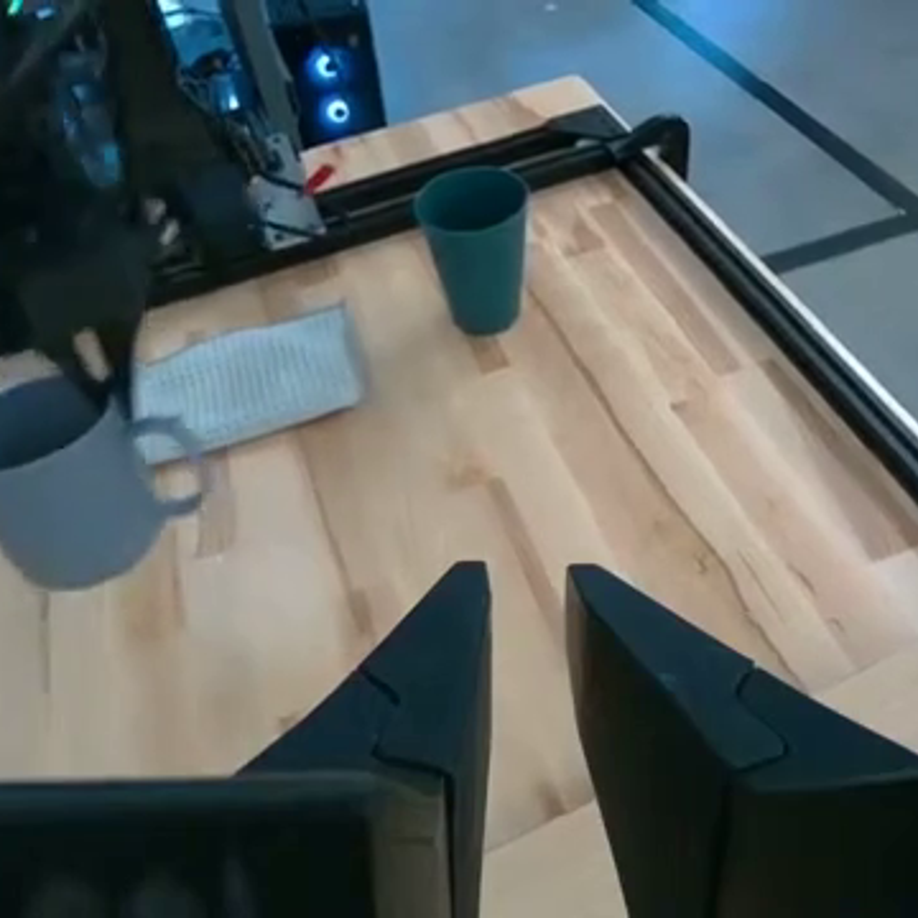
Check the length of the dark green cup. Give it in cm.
12.1
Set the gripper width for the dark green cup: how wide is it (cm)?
6.6
